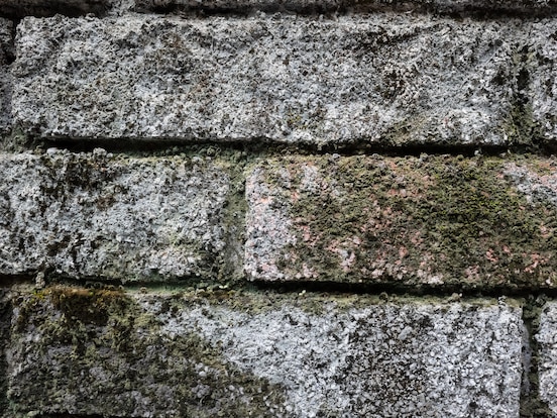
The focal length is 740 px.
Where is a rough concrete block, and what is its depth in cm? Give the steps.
Pixel: (267, 79)
Edge pixels: (17, 79), (514, 79)
Size in pixels = 514 - 17 = 497 px
Physical size ≈ 22.5 cm
Depth = focal length * physical size / size in pixels = 740 * 22.5 / 497 = 33.5 cm
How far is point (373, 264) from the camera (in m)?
0.326
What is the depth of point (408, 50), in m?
0.334
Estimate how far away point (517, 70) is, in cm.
33.3
